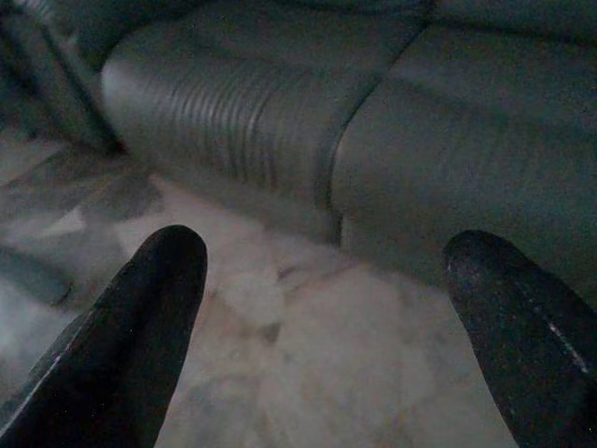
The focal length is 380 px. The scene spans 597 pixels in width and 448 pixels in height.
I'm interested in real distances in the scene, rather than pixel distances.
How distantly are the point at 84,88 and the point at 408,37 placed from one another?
0.813 metres

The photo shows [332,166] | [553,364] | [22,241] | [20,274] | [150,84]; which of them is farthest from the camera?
[22,241]

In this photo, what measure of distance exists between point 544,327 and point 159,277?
71mm

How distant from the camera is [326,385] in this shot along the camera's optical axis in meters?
0.805

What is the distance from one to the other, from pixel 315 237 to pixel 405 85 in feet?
1.315

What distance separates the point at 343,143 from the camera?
616 millimetres

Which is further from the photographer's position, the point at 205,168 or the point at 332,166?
the point at 205,168

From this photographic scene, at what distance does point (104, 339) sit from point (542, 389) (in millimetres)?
74

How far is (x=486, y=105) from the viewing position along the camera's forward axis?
2.139 ft

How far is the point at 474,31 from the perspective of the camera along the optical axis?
85.6cm

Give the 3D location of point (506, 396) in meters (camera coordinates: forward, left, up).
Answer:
(0.080, -0.043, -0.036)

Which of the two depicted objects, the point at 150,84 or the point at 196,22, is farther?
the point at 196,22

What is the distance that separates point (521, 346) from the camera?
0.070 metres

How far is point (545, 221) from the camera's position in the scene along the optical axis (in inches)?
20.26

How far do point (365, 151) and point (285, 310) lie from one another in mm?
465

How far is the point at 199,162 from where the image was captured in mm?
806

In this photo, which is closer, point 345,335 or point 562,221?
point 562,221

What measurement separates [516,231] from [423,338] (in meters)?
0.396

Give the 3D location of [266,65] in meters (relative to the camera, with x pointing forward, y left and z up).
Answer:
(0.754, 0.069, 0.316)

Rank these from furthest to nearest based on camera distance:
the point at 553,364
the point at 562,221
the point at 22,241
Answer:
the point at 22,241 > the point at 562,221 > the point at 553,364

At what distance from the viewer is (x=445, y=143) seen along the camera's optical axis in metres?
0.576

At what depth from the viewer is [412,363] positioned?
2.690ft

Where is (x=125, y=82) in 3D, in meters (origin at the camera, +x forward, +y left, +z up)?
(0.780, 0.361, 0.293)
